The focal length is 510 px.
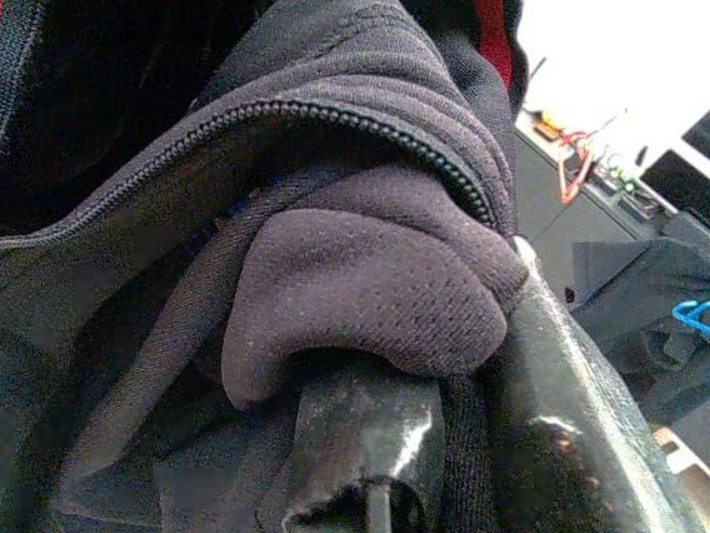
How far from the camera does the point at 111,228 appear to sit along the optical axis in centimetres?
8.7

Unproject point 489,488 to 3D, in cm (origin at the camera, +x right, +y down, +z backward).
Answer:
(1.6, 2.7, -6.1)

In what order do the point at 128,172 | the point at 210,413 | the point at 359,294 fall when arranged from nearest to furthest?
1. the point at 359,294
2. the point at 128,172
3. the point at 210,413

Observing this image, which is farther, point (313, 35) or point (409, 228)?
point (313, 35)

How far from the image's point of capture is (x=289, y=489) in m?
0.056

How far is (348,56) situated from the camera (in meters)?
0.078

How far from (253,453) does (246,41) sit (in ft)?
0.281

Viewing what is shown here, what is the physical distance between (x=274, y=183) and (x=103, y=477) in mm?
84

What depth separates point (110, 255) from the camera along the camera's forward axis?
0.093 metres

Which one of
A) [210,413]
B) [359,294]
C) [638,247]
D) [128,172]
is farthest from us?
[638,247]

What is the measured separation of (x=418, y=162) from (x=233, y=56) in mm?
68

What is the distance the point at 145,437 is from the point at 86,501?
20 millimetres

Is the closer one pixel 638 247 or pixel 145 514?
pixel 145 514

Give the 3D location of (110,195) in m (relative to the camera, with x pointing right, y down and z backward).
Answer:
(-0.039, -0.011, -0.080)

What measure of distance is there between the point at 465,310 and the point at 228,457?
0.226 ft

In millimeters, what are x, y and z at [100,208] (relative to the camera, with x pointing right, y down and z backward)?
(-41, -9, -82)

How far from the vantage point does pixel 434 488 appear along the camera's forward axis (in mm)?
55

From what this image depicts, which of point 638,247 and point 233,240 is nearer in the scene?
point 233,240

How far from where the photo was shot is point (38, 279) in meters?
0.096

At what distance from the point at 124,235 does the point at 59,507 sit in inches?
2.84

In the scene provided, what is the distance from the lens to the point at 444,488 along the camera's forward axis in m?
0.061

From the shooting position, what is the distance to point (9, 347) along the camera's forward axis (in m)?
0.107

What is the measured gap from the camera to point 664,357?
75.7 centimetres
